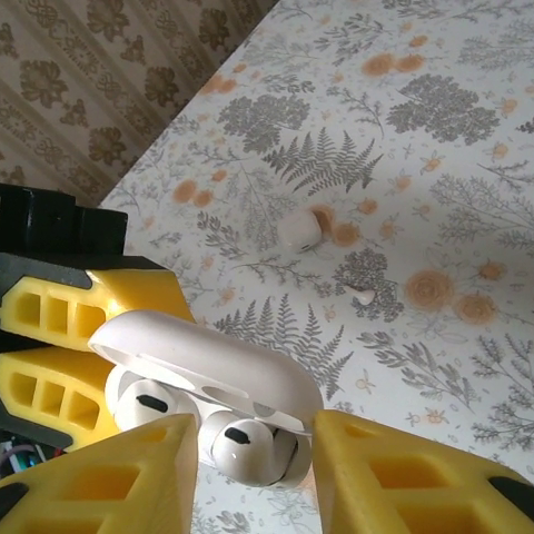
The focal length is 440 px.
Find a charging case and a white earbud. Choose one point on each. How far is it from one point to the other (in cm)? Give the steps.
Charging case: pixel (239, 377), depth ≈ 9.5 cm
White earbud: pixel (251, 453), depth ≈ 10.1 cm
Gap in the image plane ≈ 1.9 cm
Depth gap = 10.1 - 9.5 = 0.6 cm
Straight-line distance = √(gap in the image plane² + depth gap²) = √(1.9² + 0.6²) = 2.0 cm
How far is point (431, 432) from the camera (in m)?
0.339
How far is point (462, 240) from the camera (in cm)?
40.0
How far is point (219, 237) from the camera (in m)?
0.542
